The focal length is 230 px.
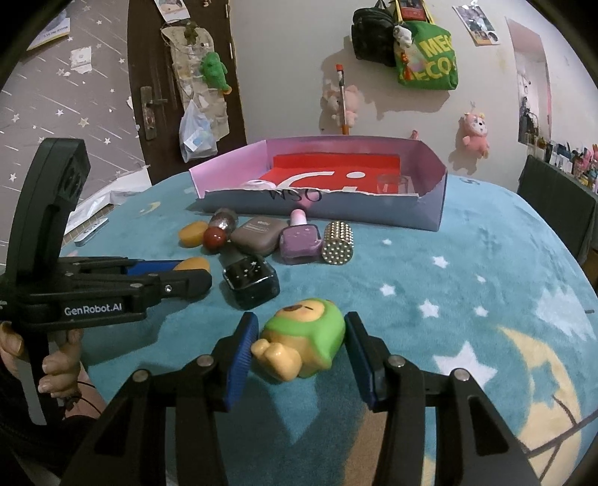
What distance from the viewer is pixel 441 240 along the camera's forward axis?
0.20 m

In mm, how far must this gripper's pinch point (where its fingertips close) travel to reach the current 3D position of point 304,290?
40

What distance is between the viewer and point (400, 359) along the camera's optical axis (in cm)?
7.5

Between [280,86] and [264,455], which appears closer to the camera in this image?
[264,455]

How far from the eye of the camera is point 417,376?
0.07 meters

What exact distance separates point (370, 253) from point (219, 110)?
127.7 cm

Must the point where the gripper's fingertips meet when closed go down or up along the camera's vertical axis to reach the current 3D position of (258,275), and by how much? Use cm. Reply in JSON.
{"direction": "up", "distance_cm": 2.6}

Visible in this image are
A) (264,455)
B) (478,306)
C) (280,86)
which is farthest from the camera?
(280,86)

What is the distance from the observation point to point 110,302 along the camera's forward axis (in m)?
0.08

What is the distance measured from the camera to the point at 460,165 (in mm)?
997

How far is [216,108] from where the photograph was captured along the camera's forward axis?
99.9cm

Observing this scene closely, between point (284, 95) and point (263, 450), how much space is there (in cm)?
149.6

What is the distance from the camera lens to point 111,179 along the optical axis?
570mm

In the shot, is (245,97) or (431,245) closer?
(431,245)

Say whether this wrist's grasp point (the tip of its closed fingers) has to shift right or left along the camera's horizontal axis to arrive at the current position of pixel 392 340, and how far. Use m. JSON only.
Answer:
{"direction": "right", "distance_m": 0.054}

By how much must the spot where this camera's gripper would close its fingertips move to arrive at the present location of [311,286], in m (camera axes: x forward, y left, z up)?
(0.040, -0.008, 0.016)

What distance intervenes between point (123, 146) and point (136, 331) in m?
0.82

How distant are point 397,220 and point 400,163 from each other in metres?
0.22

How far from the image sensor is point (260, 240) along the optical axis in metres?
0.20

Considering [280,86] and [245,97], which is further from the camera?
[245,97]

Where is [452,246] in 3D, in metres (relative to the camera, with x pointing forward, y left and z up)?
(0.186, -0.148, 0.012)

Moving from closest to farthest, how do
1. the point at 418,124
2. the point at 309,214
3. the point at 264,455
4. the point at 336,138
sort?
the point at 264,455
the point at 309,214
the point at 336,138
the point at 418,124

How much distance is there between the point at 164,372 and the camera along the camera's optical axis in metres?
0.12

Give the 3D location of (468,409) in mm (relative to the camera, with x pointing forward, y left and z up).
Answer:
(46, -54, -48)

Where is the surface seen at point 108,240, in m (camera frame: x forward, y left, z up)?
(0.304, 0.341, 0.035)

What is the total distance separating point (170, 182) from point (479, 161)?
4.919 feet

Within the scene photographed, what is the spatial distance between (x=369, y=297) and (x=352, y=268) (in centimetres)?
3.3
